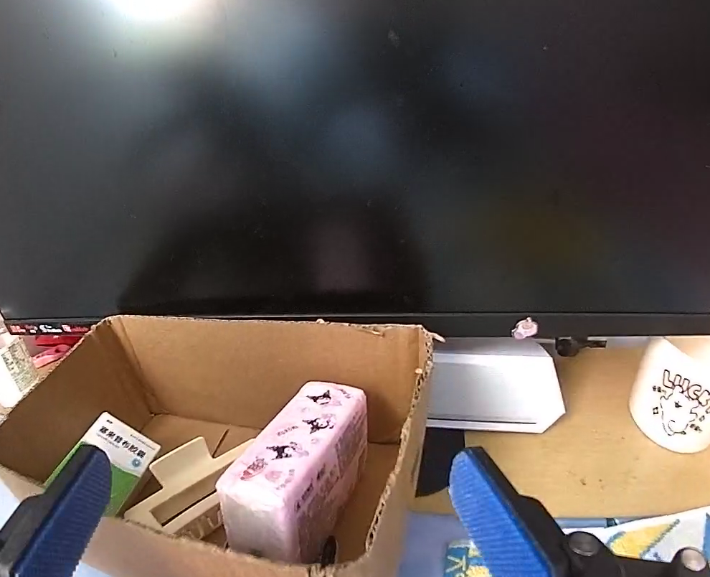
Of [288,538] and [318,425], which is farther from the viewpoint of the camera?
[318,425]

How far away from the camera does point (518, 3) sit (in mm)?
173

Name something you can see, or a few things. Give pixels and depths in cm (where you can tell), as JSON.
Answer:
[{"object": "pack", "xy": [297, 468], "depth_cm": 18.8}, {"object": "monitor", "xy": [355, 102], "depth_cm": 21.1}, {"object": "mug", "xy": [688, 400]}, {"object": "carton", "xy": [115, 451]}, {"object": "box", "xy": [211, 562], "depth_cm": 13.5}]

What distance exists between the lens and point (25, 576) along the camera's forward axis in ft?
0.160

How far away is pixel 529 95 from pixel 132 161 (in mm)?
227

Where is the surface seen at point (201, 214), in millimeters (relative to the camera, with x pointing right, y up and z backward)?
(-91, 46, -253)

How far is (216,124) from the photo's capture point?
0.729 feet

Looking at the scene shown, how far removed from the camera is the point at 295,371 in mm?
286

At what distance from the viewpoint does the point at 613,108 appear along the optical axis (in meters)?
0.193

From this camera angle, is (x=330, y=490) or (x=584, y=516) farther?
(x=584, y=516)

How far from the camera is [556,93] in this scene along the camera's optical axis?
0.641ft

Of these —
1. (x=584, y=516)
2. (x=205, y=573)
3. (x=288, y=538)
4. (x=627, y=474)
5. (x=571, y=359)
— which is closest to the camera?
(x=205, y=573)

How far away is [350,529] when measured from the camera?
0.799 ft

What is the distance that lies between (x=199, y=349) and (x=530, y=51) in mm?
276

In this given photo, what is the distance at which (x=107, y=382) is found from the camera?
293 mm

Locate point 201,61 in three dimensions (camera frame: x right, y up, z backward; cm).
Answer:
(-7.5, 12.3, -20.2)

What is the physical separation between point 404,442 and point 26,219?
303 millimetres

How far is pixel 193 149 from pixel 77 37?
4.15 inches
